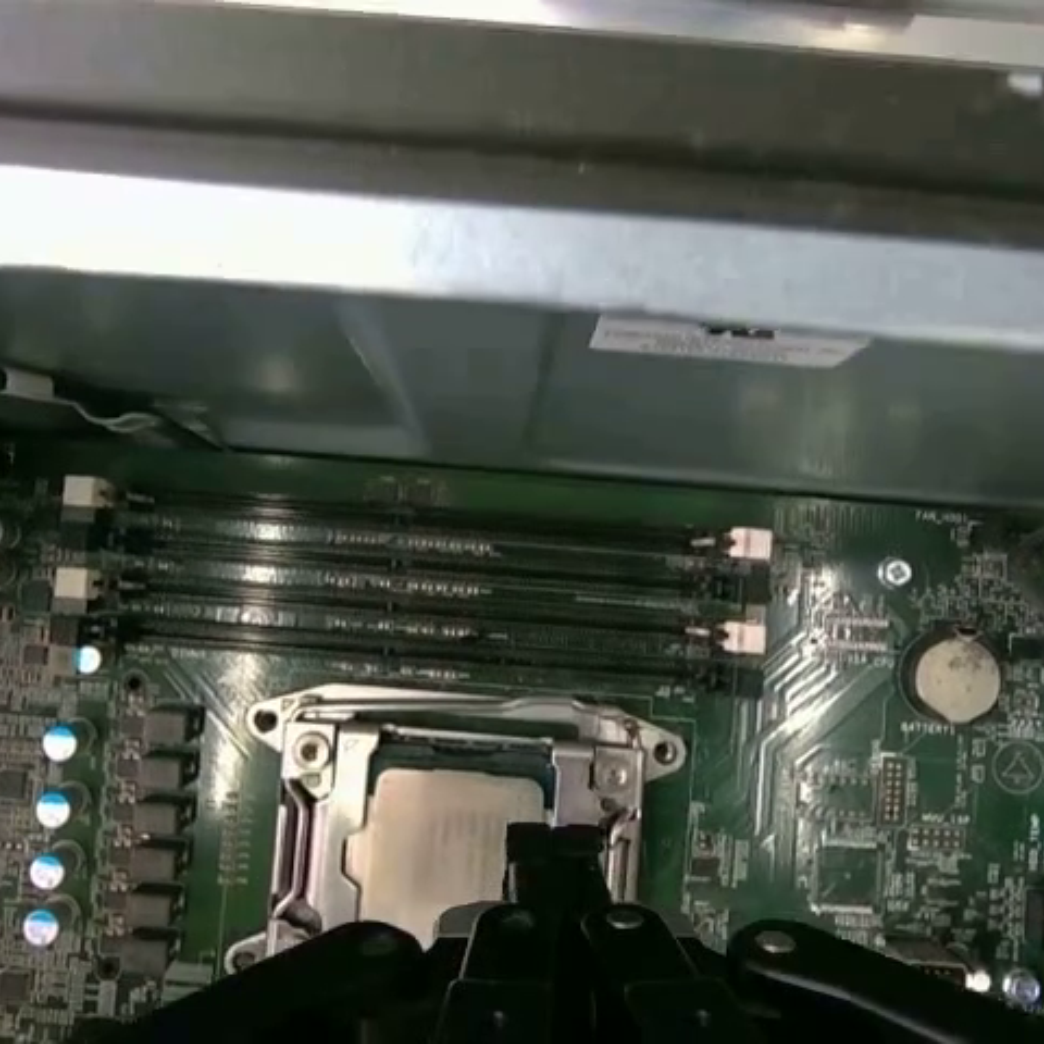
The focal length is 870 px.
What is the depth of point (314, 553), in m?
0.203
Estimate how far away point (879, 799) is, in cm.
20.3
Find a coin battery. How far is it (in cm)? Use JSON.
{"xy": [953, 679], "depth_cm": 19.8}
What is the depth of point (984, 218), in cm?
5.8
